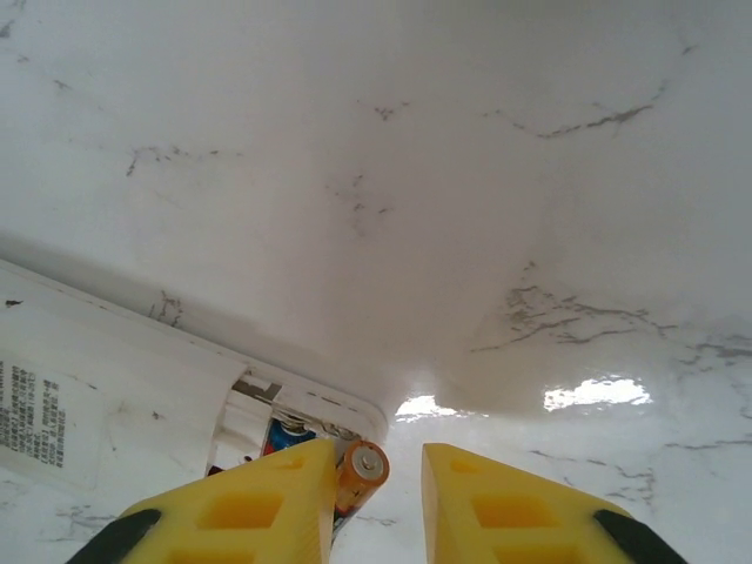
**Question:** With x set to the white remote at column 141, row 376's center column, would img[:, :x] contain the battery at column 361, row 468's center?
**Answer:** No.

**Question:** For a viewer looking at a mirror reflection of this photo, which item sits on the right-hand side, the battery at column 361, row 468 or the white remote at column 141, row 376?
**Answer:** The white remote.

